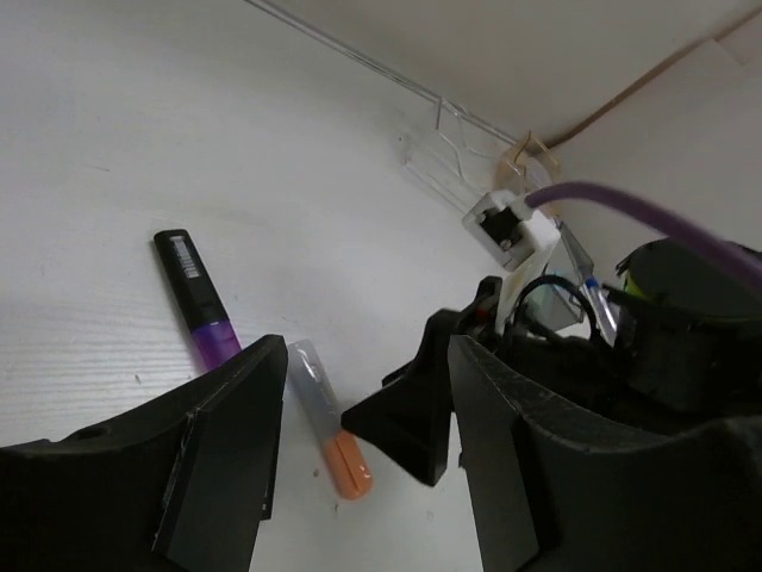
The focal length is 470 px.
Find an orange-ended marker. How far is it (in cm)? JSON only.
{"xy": [307, 378], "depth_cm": 33.7}
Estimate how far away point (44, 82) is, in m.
0.316
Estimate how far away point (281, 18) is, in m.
0.544
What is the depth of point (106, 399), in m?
0.258
